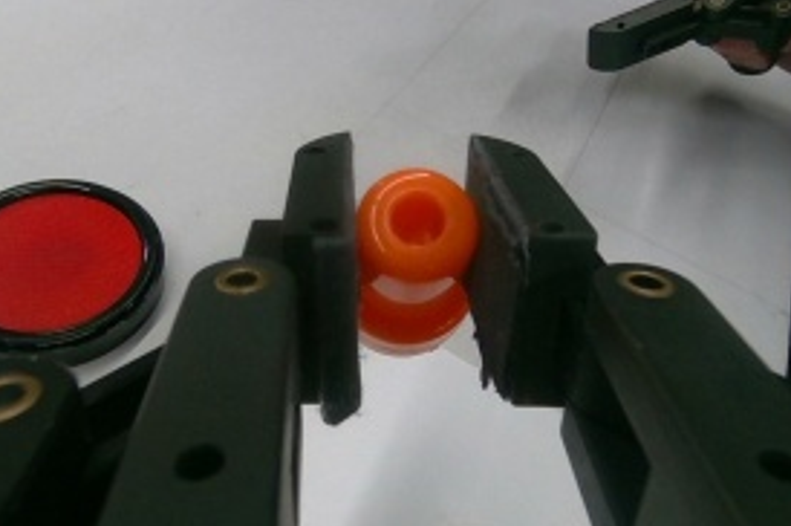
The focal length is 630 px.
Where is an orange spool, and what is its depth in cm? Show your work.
Position in the image: (414, 209)
Opposite edges: (418, 169), (418, 351)
Size in pixels = 351 - 169 = 182 px
True size ≈ 3.1 cm
Distance = focal length × true size / size in pixels = 630 × 3.1 / 182 = 10.7 cm
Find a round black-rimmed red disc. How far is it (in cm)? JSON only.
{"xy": [44, 267], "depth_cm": 19.6}
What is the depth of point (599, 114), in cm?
32.9
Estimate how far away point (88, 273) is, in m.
0.20
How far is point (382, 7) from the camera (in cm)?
35.5
